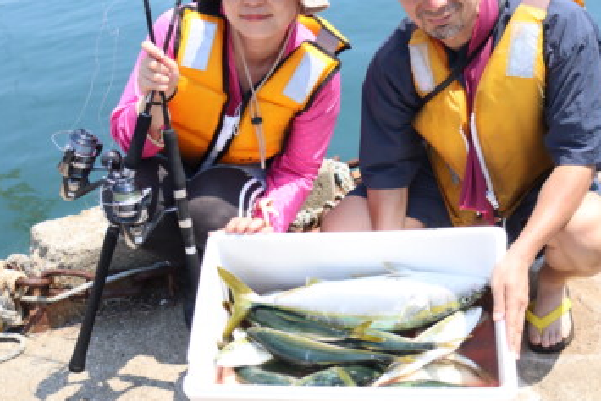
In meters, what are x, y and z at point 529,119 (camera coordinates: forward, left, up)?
(2.55, -0.89, 0.32)

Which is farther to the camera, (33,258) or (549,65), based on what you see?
(33,258)

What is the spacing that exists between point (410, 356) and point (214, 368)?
0.65 meters

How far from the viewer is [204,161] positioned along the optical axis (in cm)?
312

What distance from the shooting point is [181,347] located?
295 centimetres

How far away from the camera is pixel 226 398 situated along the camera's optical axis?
205 cm

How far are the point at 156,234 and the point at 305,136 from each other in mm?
780

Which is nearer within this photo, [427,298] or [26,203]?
[427,298]

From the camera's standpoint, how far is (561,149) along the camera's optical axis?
7.86 feet

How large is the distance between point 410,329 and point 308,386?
47cm

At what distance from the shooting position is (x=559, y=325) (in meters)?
2.61

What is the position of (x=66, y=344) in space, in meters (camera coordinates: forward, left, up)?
(3.10, 1.05, -0.64)

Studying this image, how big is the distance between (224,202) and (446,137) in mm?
983

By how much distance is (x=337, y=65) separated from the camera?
2.97 m

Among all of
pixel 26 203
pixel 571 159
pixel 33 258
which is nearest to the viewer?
pixel 571 159

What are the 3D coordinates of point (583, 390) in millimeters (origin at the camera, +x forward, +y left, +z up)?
(2464, -1052, -704)

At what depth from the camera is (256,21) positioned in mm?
2632

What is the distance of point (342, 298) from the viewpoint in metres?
2.39

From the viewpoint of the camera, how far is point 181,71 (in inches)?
114

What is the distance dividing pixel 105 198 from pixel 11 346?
1054 mm

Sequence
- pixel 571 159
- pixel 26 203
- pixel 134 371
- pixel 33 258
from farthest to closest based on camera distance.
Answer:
pixel 26 203 > pixel 33 258 > pixel 134 371 > pixel 571 159

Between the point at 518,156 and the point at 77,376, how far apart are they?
203cm

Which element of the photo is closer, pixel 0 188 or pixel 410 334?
pixel 410 334
